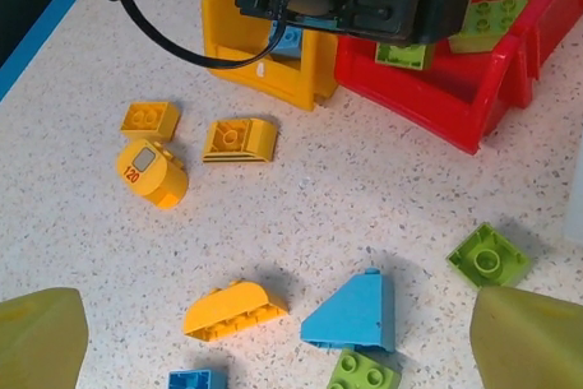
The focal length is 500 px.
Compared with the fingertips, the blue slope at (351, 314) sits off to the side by 4.4 centimetres to the right.
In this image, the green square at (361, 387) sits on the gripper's right.
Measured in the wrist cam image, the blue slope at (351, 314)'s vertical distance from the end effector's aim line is 14.8 centimetres down.
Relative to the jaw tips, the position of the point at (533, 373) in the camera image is lower.
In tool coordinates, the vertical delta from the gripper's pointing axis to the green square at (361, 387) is 17.6 centimetres down.
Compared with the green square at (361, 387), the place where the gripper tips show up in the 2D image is higher.
